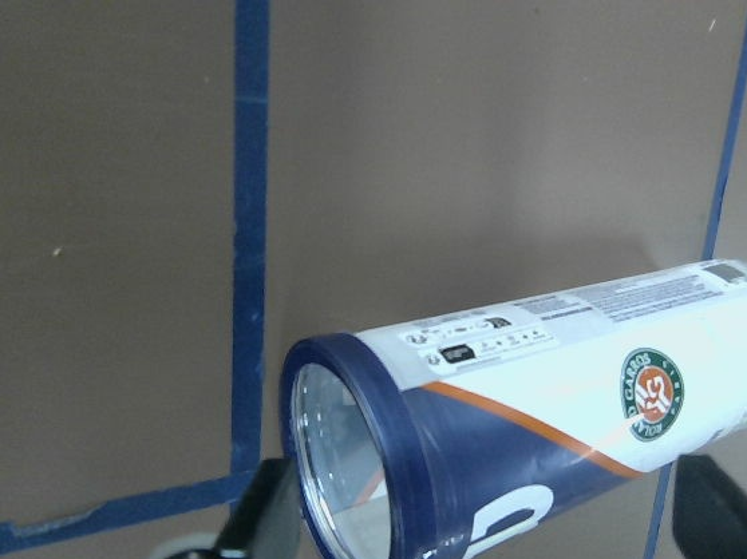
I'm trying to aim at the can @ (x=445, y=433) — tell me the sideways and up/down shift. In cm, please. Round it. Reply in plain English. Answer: 1 cm to the left and 1 cm up in the gripper's frame.
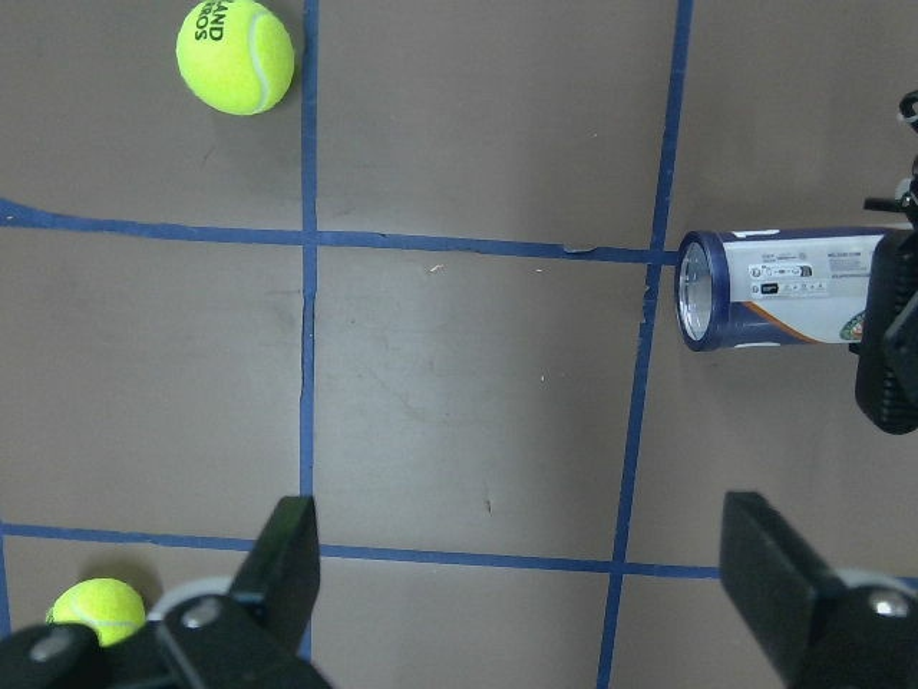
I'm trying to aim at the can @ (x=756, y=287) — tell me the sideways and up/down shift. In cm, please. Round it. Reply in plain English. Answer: 15 cm to the right and 2 cm up in the gripper's frame.
